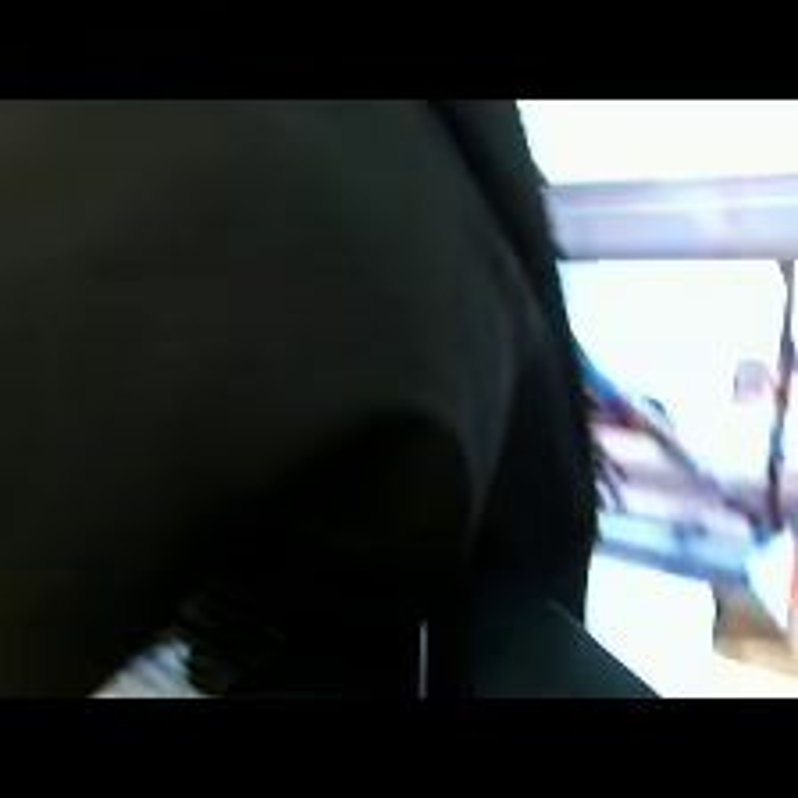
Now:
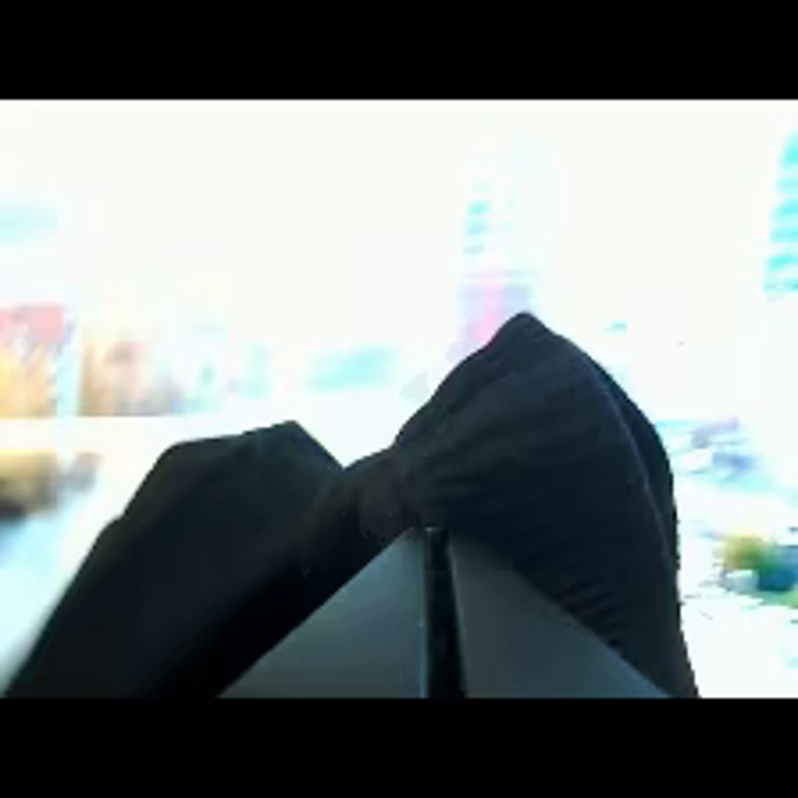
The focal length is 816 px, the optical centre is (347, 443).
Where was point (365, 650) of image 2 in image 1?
on the gripper
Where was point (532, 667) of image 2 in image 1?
on the gripper
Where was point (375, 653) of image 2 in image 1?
on the gripper
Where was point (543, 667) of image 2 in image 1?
on the gripper
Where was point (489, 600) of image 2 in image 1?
on the gripper
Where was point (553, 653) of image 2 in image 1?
on the gripper
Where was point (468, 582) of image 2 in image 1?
on the gripper
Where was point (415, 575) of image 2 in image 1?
on the gripper
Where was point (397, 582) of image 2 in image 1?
on the gripper
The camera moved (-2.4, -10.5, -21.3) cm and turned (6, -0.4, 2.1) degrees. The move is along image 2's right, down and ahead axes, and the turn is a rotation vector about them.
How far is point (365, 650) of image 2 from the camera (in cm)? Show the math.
In image 1: it moves with the camera, so can't triangulate
Estimated depth ≈ 10.9 cm
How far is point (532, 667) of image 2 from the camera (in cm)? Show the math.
In image 1: it moves with the camera, so can't triangulate
Estimated depth ≈ 10.5 cm
